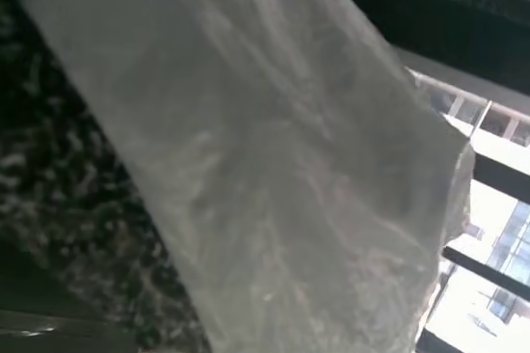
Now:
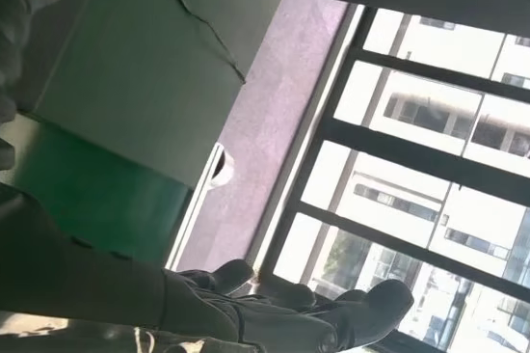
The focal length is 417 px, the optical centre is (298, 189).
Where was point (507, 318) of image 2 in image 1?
[486, 302]
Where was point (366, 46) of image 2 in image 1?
hidden
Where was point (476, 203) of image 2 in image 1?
[474, 192]
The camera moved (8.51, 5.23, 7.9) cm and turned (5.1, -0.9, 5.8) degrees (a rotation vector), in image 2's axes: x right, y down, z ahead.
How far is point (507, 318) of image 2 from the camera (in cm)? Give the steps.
In image 1: (486, 302)
Lens distortion: small
Corrected for the turn = (486, 302) rotated by (-5.1, 0.9, -5.8) degrees = (512, 323)
Shift in x = 512 − 507 = 5 px, too small to triangulate
Estimated depth ≈ 257.5 cm
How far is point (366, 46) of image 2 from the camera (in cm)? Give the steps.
In image 1: hidden, so can't triangulate
Estimated depth ≈ 321.8 cm
